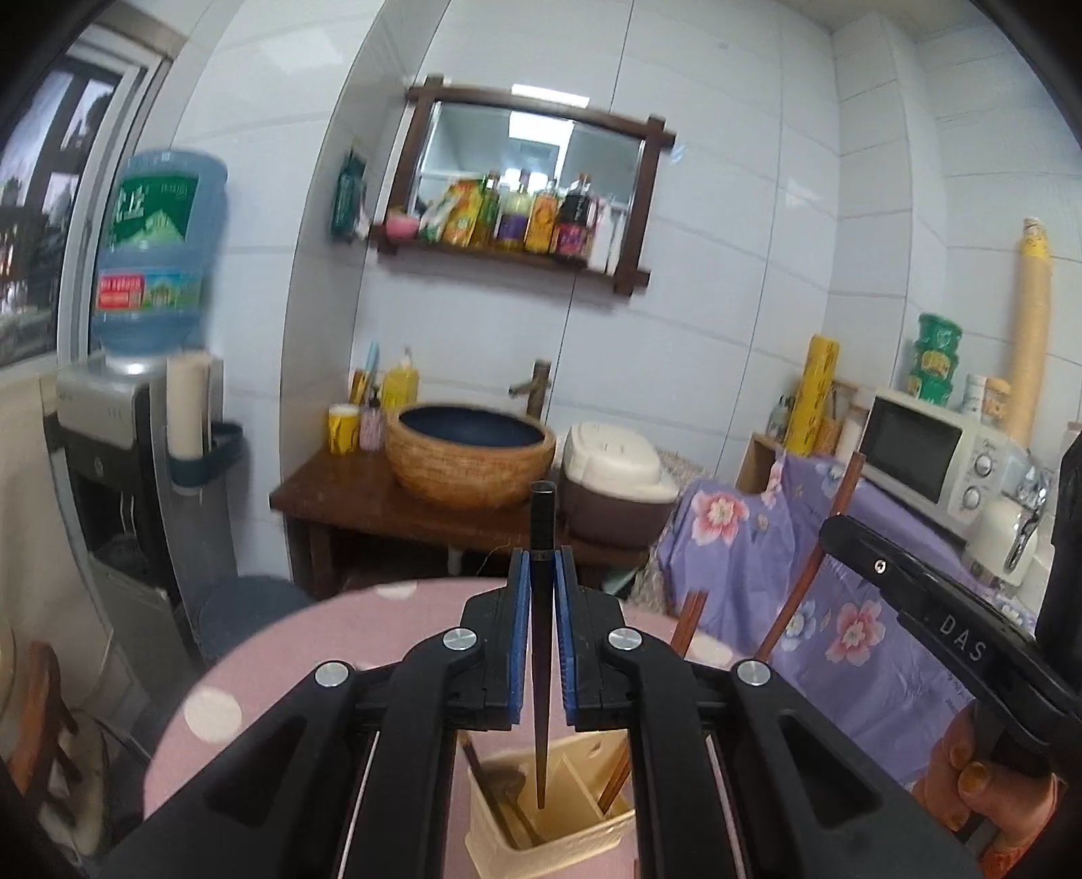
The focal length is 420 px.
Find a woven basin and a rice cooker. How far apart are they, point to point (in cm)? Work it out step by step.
Woven basin: at (467, 460), depth ≈ 75.6 cm
Rice cooker: at (616, 481), depth ≈ 73.6 cm
Offset in the image plane ≈ 27.2 cm
Depth offset = 75.6 − 73.6 = 2.0 cm
Straight-line distance = √(offset in the image plane² + depth offset²) = √(27.2² + 2.0²) = 27.3 cm
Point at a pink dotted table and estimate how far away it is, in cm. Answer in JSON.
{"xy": [285, 663], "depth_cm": 36.5}
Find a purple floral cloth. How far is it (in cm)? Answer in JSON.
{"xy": [846, 609], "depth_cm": 69.7}
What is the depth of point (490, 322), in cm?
109.3
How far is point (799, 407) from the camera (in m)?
1.051
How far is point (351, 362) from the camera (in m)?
1.082
